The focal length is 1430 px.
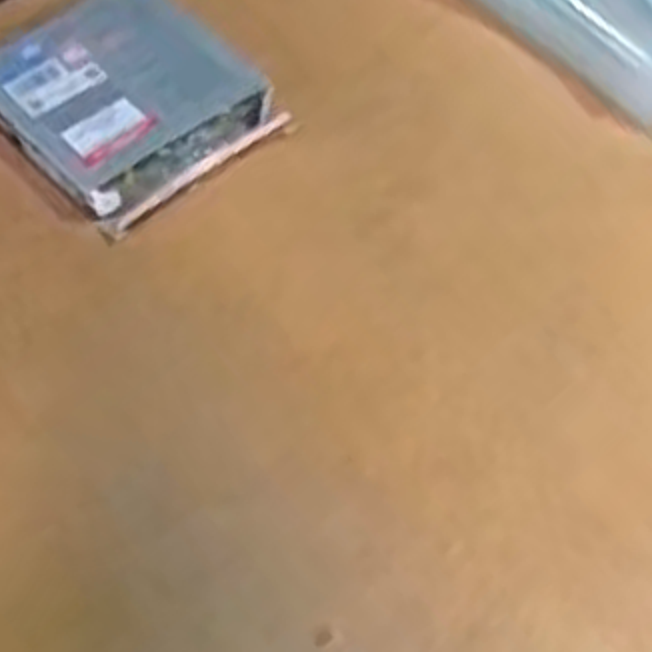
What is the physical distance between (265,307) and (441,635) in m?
0.22

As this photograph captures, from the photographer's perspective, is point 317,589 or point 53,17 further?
point 53,17

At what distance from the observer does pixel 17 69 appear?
88.1cm

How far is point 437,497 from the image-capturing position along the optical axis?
2.325 ft

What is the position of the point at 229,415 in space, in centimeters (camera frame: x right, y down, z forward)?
(-5.0, 4.6, 74.0)

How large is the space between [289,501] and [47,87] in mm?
320

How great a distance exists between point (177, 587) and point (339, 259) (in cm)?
22.3

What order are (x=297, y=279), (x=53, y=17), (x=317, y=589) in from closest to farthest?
(x=317, y=589) → (x=297, y=279) → (x=53, y=17)

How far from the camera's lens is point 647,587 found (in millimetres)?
675

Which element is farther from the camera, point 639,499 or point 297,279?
point 297,279

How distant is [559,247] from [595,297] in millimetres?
42

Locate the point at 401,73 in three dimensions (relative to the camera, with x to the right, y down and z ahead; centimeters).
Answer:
(4.7, -15.9, 90.9)

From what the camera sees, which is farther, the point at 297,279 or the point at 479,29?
the point at 479,29

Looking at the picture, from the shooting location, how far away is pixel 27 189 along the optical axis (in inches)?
33.19

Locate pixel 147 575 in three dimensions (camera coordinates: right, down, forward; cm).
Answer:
(-8.6, 12.0, 68.7)

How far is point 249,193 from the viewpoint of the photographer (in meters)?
0.84

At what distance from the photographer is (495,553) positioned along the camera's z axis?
68.9 cm

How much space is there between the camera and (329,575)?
26.80 inches

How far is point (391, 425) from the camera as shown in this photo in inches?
28.93

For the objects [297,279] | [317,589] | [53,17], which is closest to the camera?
[317,589]

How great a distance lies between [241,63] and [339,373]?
229mm

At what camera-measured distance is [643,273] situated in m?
0.81

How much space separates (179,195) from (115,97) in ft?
0.25
